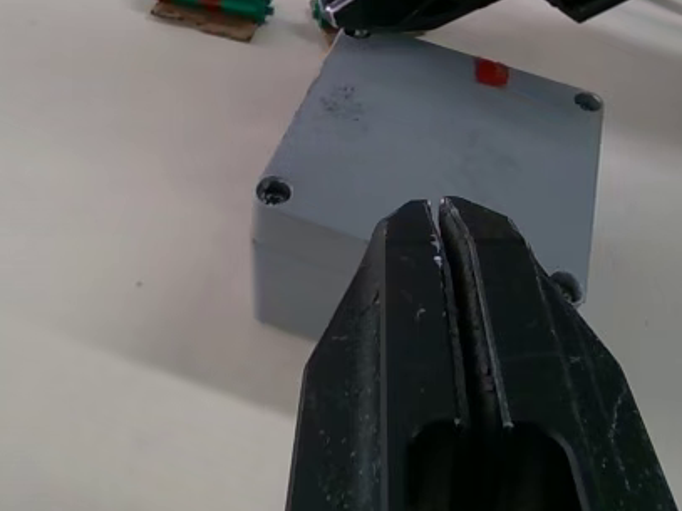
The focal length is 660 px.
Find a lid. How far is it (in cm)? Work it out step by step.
Location: (459, 116)
Edges: (281, 144), (595, 171)
Size in the image = sqrt((595 - 281)**2 + (171 - 144)**2) = 315 px
Actual size ~ 8.0 cm
Depth = focal length * actual size / size in the image = 660 * 8.0 / 315 = 16.8 cm
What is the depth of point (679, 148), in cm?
26.4
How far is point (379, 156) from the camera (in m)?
0.162
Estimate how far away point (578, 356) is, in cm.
6.5
